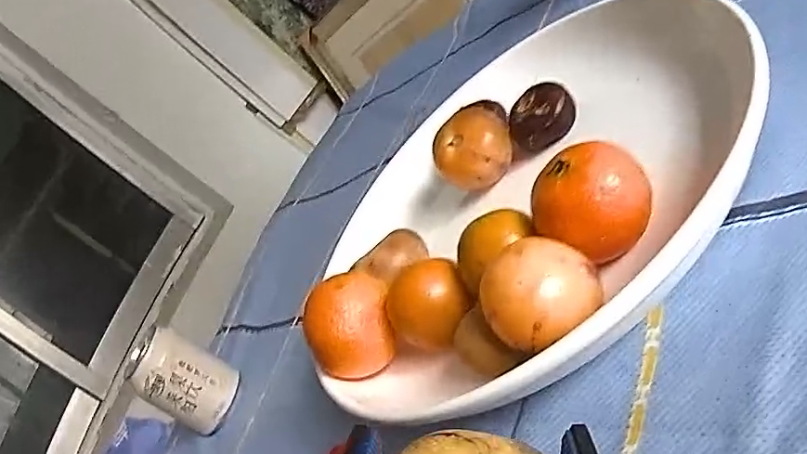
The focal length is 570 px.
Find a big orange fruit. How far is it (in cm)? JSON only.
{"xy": [590, 197], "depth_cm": 18.9}
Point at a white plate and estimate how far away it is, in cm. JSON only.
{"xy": [662, 71], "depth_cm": 26.1}
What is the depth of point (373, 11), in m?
1.39
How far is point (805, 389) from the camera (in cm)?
13.9
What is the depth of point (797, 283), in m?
0.16
